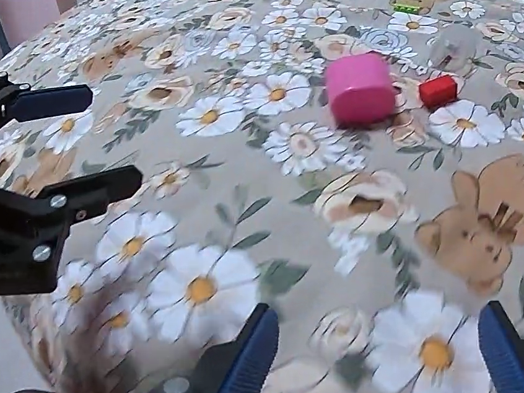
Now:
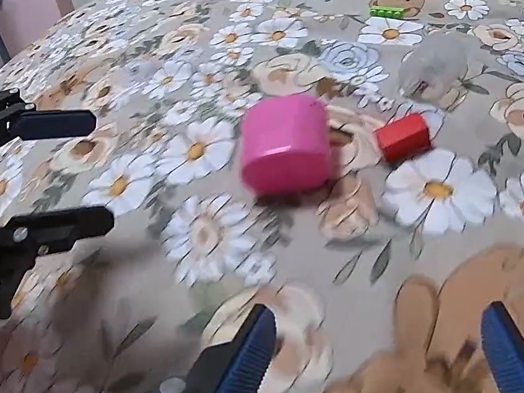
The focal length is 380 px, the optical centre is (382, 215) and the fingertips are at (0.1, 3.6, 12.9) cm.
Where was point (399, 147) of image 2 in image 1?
[436, 97]
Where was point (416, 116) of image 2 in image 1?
[447, 77]
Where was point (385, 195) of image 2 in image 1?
[430, 126]
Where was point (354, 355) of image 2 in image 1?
[432, 210]
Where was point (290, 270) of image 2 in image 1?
[376, 163]
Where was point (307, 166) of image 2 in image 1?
[380, 100]
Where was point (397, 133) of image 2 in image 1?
[435, 87]
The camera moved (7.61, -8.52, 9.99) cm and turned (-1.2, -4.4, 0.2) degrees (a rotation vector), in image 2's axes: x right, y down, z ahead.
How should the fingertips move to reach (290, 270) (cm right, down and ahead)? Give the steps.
In image 1: (376, 163)
Lens distortion: small
Without the rotation = (376, 163) rotated by (1.2, 4.4, -0.2) degrees = (405, 155)
Disparity in x = 405 - 290 = 115 px
Pixels from centre = 405 - 382 = 23 px
Depth = (focal length * move right - pixels from centre * move ahead) / disparity = (380 * 7.61 - 23 * 9.99) / 115 = (2891.8 - 229.77) / 115 = 2662.03 / 115 = 23.1 cm
Right of the camera = (x - centre x) * depth / focal length = (290 - 382) * 23.1 / 380 = -5.6 cm
Down from the camera = (y - centre y) * depth / focal length = (270 - 215) * 23.1 / 380 = 3.3 cm
From the fingertips = (right, down, depth) - fingertips = (-5.6, 3.3, 23.1) - (0.1, 3.6, 12.9) = (-5.7, -0.3, 10.2) cm
Between the fingers? no
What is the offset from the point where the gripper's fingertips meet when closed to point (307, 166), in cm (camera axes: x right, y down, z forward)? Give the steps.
In image 1: (380, 100)
Lens distortion: small
Without the rotation = (380, 100) rotated by (1.2, 4.4, -0.2) degrees = (409, 91)
Disparity in x = 409 - 307 = 102 px
Pixels from centre = 409 - 382 = 27 px
Depth = (focal length * move right - pixels from centre * move ahead) / disparity = (380 * 7.61 - 27 * 9.99) / 102 = (2891.8 - 269.73) / 102 = 2622.07 / 102 = 25.7 cm
Right of the camera ≈ -5.2 cm
Down from the camera ≈ -3.4 cm
From the fingertips = (right, down, depth) - fingertips = (-5.2, -3.4, 25.7) - (0.1, 3.6, 12.9) = (-5.3, -7.0, 12.8) cm
Between the fingers? no
